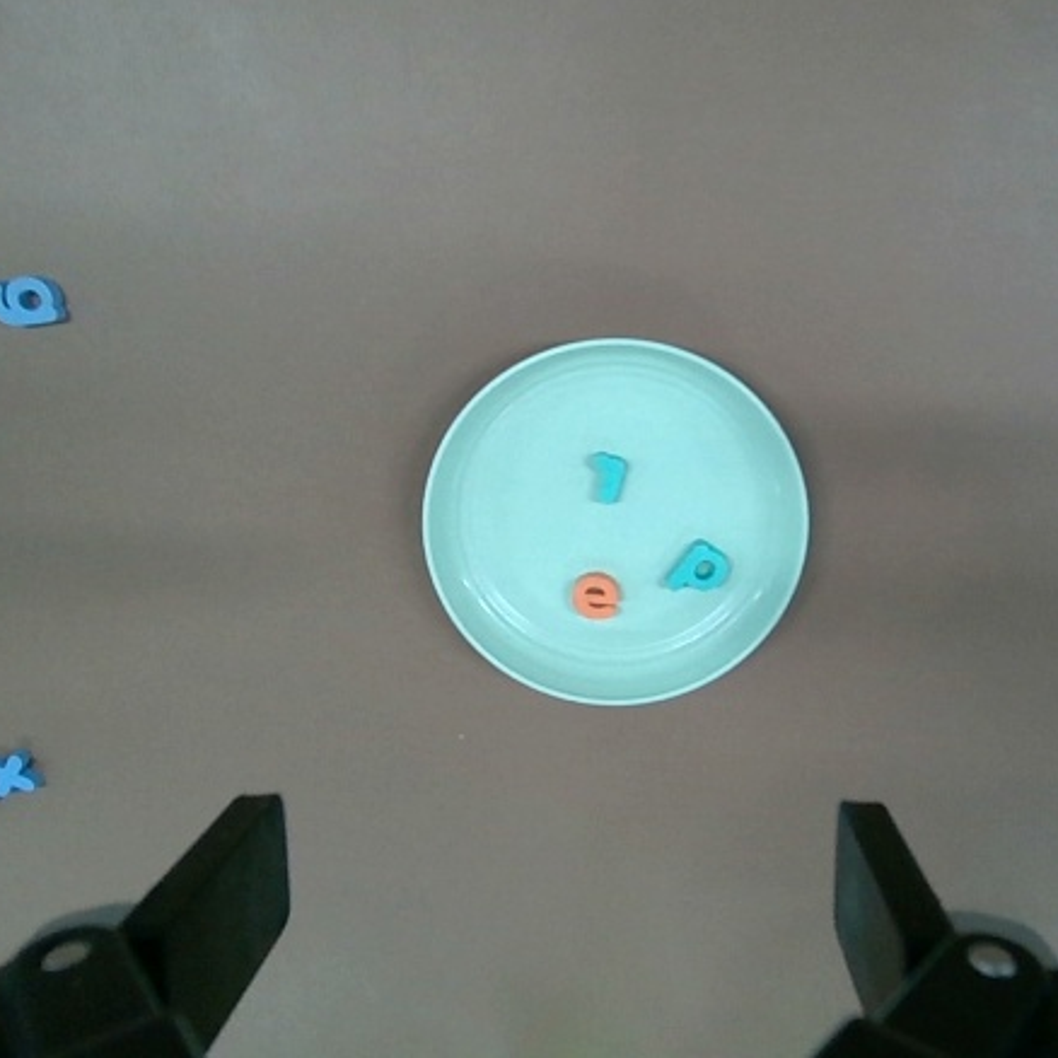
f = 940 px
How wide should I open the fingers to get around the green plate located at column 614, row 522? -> 19.8cm
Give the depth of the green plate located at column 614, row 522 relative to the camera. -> 50.3cm
